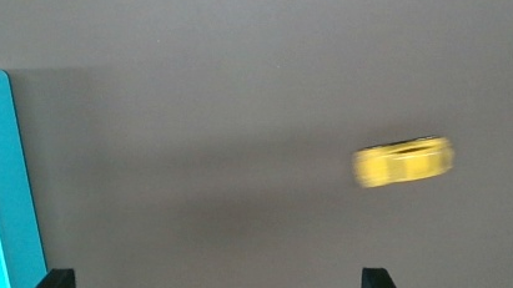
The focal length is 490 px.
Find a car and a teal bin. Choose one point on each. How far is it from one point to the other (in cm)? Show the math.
Car: at (403, 161), depth ~ 57.0 cm
Teal bin: at (24, 177), depth ~ 58.9 cm
Difference in the image plane ~ 45.8 cm
Depth difference = 58.9 - 57.0 = 1.9 cm
Distance = sqrt(difference in the image plane**2 + depth difference**2) = sqrt(45.8**2 + 1.9**2) = 45.8 cm
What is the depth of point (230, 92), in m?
0.59
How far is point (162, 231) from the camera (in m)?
0.61
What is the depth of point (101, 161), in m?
0.60
